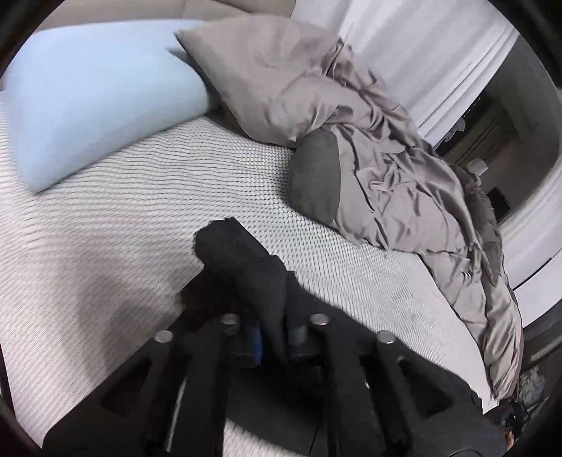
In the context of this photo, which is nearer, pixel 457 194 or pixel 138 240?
pixel 138 240

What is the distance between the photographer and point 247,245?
0.13 m

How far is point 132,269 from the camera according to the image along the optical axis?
0.646 feet

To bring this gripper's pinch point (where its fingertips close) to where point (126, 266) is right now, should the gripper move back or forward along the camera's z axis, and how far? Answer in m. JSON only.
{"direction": "forward", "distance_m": 0.064}

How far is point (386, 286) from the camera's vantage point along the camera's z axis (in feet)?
1.29

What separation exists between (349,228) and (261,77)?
1.098ft

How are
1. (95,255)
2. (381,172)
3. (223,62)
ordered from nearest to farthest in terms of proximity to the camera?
(95,255) < (223,62) < (381,172)

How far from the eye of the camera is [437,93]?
0.88 metres

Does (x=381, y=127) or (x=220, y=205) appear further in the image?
(x=381, y=127)

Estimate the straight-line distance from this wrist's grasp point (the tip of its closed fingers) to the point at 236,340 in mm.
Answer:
60

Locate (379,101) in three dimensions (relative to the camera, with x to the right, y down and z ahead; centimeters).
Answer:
(27.6, -32.7, 46.7)

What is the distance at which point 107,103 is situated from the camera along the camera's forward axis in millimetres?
190

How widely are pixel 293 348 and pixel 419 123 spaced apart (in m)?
1.60

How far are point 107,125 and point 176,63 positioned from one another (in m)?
0.18

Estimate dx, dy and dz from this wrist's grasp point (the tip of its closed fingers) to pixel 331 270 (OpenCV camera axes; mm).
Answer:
(93, 39, 214)

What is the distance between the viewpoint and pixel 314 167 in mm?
370

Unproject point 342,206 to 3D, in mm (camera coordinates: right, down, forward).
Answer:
(119, -33, 371)

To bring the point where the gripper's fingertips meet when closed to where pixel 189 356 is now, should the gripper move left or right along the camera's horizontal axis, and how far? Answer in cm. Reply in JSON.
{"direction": "left", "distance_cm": 3.0}

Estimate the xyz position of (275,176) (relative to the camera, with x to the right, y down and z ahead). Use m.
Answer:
(0.002, -0.092, 0.414)

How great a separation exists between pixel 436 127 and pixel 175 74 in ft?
5.21

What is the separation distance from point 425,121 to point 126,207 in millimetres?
1611

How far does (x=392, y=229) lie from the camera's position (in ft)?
1.42

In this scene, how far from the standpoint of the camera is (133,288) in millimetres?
188

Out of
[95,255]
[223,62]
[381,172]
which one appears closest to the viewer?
[95,255]

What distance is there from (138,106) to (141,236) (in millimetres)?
189

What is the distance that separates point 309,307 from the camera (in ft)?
0.28

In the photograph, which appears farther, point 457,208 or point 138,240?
point 457,208
